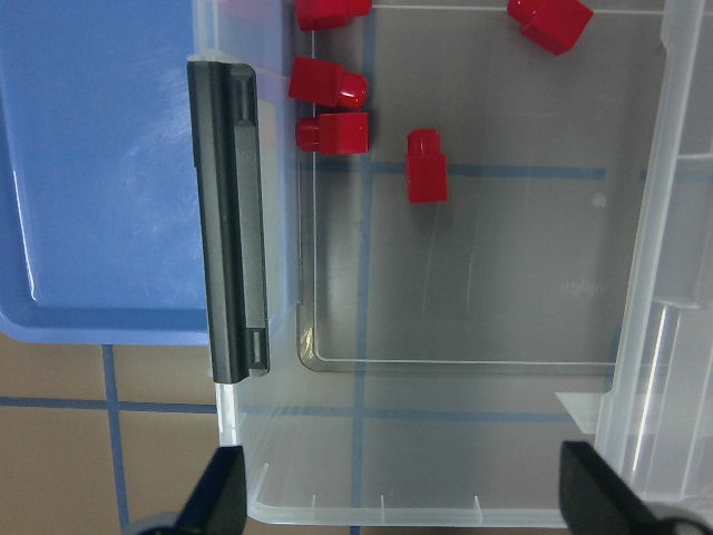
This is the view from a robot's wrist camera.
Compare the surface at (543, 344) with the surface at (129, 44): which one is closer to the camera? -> It looks like the surface at (129, 44) is nearer.
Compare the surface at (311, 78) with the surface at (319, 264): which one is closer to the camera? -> It looks like the surface at (311, 78) is nearer.
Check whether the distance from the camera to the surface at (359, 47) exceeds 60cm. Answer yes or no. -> No.
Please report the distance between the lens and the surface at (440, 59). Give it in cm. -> 42cm from the camera.
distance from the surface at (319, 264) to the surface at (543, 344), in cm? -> That's roughly 22cm.
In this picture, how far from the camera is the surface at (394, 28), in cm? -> I'd say 41cm.
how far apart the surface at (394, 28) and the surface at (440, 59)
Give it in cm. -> They're about 4cm apart.
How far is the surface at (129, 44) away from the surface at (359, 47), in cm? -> roughly 19cm
